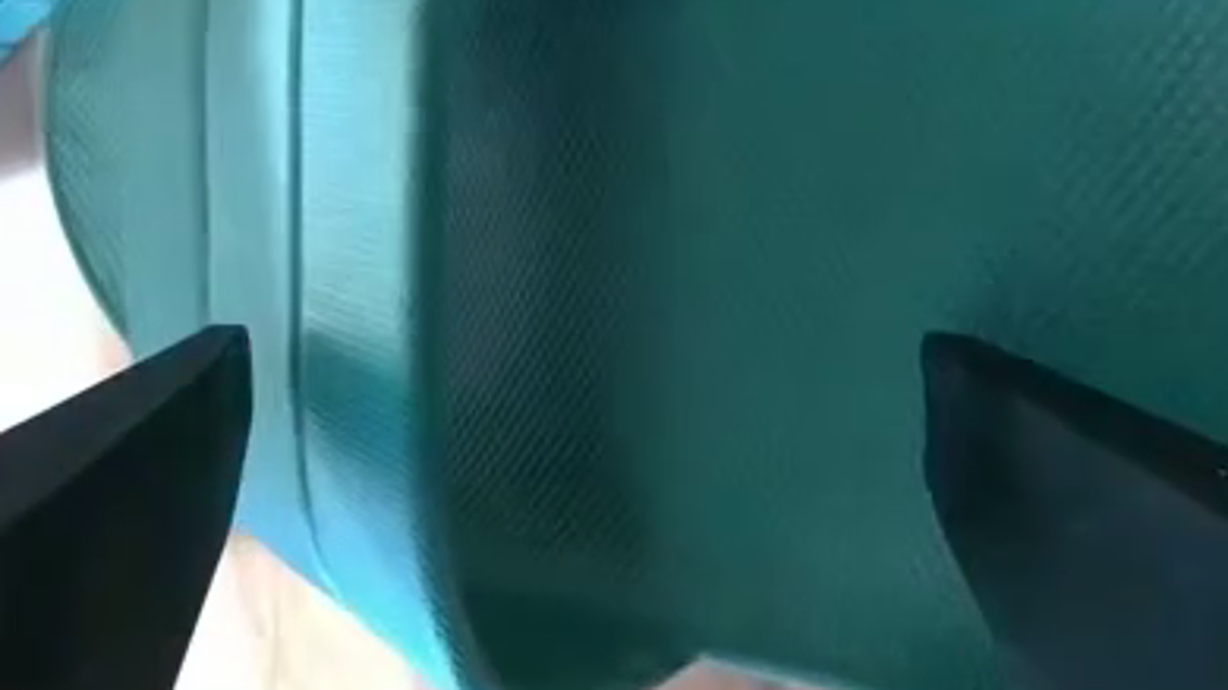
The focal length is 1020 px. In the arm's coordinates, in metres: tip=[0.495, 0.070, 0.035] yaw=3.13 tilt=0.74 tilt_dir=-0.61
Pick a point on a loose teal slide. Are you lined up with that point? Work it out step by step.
Loose teal slide: at (760, 228)
Going straight down, the gripper lands at: (673, 368)
Offset right in the picture ≈ 0.011 m
Offset up in the picture ≈ 0.017 m
Picture right, in the arm's axes = (cos(yaw), sin(yaw)) = (cos(3.13), sin(3.13)) = (-1.000, 0.012)
Picture up, in the arm's axes = (-sin(yaw), cos(yaw)) = (-0.012, -1.000)
Move = offset right · picture right + offset up · picture up = 0.011 · (-1.000, 0.012) + 0.017 · (-0.012, -1.000) = (-0.011, -0.017) m
Target = tip + move = (0.495, 0.070) + (-0.011, -0.017) = (0.484, 0.053) m
Length of the move = √((-0.011)² + (-0.017)²) = 0.02025 m
Lined up (within 0.02 m)? 0.02025 ≥ 0.02, so no
